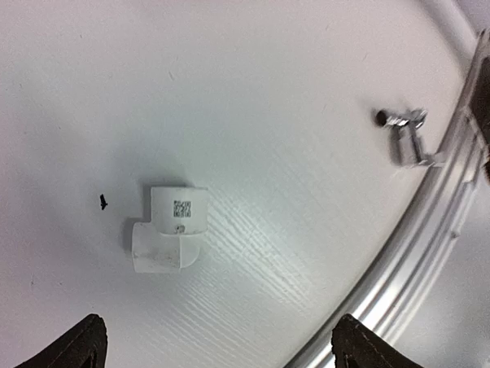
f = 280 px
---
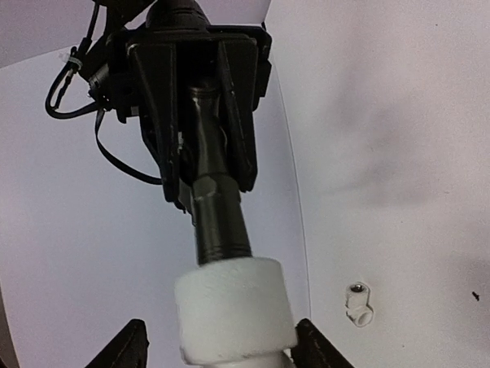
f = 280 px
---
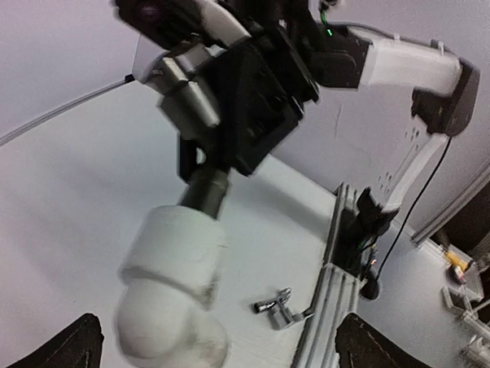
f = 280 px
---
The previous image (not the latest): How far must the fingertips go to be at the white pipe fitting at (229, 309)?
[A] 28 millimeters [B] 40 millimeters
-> [A]
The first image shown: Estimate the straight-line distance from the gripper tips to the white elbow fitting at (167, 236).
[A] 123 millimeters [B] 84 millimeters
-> [B]
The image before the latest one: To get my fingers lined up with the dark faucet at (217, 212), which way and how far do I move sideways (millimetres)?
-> Left 2 millimeters
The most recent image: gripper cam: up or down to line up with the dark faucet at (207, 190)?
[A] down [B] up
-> [B]
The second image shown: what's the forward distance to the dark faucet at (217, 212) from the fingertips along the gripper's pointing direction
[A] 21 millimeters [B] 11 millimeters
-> [A]
